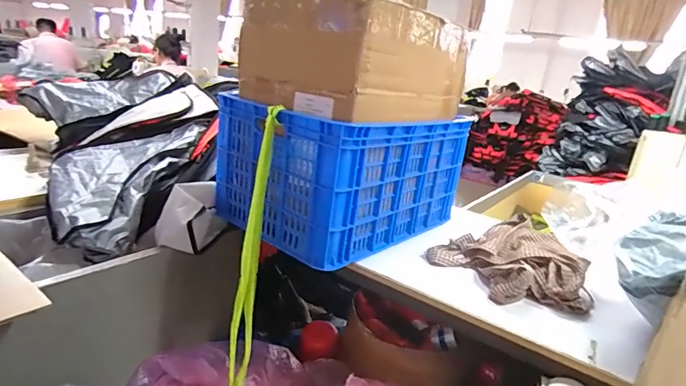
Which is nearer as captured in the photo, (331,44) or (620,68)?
(331,44)

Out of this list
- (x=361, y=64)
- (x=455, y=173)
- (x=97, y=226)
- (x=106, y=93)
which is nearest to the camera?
(x=361, y=64)

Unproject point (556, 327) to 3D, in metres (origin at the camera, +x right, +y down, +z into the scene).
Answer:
(0.401, 0.253, 0.786)

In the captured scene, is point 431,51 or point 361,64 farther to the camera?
point 431,51

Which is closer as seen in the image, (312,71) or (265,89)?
(265,89)

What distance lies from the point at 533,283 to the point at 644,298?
20.6 cm

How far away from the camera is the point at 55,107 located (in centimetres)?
133.0

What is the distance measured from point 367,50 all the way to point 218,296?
0.670 meters

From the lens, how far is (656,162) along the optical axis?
57.09 inches

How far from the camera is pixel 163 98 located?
4.553ft

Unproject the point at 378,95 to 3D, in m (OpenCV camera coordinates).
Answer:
(0.073, -0.201, 0.864)

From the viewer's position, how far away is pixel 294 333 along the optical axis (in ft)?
4.000

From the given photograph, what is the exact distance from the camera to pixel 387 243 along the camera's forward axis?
1006 mm

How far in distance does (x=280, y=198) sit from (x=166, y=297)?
0.353 m

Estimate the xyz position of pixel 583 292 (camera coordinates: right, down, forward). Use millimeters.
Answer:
(503, 208, 872)

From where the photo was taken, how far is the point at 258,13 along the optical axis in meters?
0.916

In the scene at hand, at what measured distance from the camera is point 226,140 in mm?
999

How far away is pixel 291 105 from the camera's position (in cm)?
91.1

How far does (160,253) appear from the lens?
911 millimetres

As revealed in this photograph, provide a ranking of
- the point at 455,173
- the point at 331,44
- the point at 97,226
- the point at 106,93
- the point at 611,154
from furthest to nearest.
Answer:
the point at 611,154 → the point at 106,93 → the point at 455,173 → the point at 331,44 → the point at 97,226

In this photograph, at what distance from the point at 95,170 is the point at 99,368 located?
1.613ft

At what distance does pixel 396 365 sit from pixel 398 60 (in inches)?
26.80

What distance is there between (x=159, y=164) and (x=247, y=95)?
31.4cm
